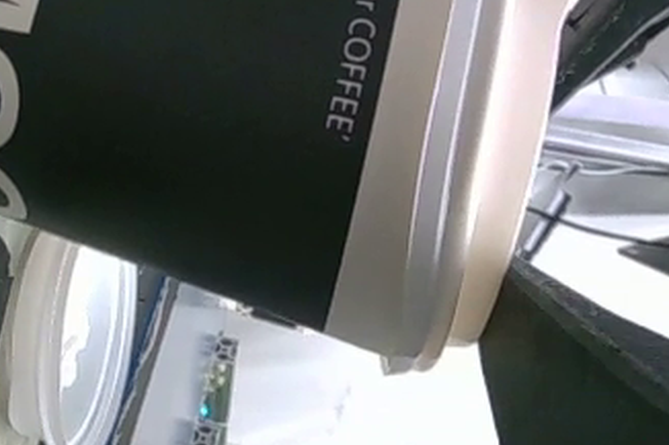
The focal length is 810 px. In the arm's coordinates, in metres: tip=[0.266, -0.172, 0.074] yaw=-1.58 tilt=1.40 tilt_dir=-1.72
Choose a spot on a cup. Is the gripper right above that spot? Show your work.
Cup: at (210, 142)
Spot straight below the gripper: (112, 242)
Error right in the picture: about 0.007 m
Error up in the picture: about 0.029 m
Picture right, in the arm's axes = (cos(yaw), sin(yaw)) = (cos(-1.58), sin(-1.58)) = (-0.009, -1.000)
Picture up, in the arm's axes = (-sin(yaw), cos(yaw)) = (1.000, -0.009)
Move = error right * picture right + error up * picture up = 0.007 * (-0.009, -1.000) + 0.029 * (1.000, -0.009) = (0.029, -0.007) m
Target = tip + move = (0.266, -0.172) + (0.029, -0.007) = (0.295, -0.179) m
Distance to move = sqrt(0.029^2 + (-0.007)^2) = 0.030 m
Lined up (within 0.02 m)? 0.030 >= 0.02, so no
